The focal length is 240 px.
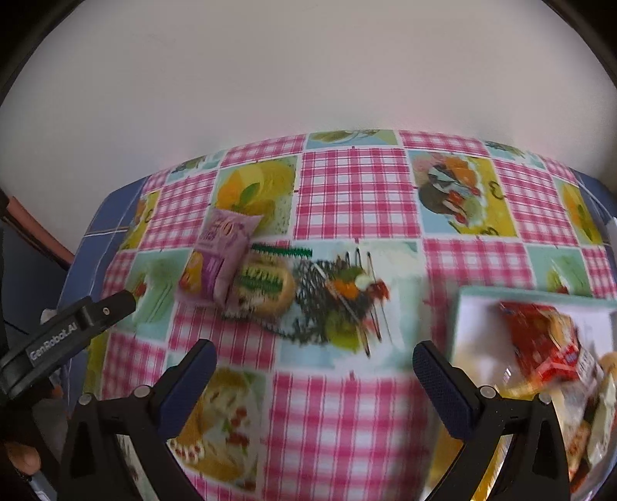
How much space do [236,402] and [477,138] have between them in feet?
1.352

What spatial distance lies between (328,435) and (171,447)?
156 mm

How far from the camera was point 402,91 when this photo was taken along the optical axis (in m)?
0.209

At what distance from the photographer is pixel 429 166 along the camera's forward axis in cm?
22.3

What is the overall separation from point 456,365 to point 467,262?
91mm

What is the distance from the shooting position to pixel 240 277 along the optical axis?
0.636 ft

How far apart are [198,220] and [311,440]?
266mm

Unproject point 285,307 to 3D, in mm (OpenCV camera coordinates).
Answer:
(-21, 29, 185)

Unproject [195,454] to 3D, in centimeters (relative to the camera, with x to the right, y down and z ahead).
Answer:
(-10.5, 16.5, 14.6)

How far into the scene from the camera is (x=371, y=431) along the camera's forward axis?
13.9cm

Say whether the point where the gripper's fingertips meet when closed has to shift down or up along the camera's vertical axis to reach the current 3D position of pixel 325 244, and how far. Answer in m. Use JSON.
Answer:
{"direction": "up", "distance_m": 0.061}

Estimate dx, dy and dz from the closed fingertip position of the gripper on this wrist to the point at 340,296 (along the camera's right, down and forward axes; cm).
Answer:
(2.1, -1.6, 6.1)

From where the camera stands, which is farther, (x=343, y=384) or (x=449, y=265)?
(x=449, y=265)

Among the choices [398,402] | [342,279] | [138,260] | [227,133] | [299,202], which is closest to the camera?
[398,402]

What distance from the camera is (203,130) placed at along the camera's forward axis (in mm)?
288

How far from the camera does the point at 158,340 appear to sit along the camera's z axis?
8.07 inches

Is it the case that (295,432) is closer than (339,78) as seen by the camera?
Yes

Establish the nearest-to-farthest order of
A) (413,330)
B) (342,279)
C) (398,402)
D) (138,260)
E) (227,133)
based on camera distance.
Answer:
1. (398,402)
2. (413,330)
3. (342,279)
4. (138,260)
5. (227,133)

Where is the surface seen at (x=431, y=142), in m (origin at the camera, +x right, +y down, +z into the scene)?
(0.146, -0.159, 0.236)

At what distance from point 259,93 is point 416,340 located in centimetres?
32.4

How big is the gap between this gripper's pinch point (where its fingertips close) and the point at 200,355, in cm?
6.4

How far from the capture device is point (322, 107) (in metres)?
0.248

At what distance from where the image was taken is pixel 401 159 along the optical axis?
23.3 centimetres

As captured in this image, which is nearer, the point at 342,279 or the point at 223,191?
the point at 342,279

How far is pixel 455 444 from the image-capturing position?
0.115 m

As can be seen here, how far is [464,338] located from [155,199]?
44.4cm

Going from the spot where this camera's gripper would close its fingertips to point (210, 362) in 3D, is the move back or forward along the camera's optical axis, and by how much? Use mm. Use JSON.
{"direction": "back", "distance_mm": 35}
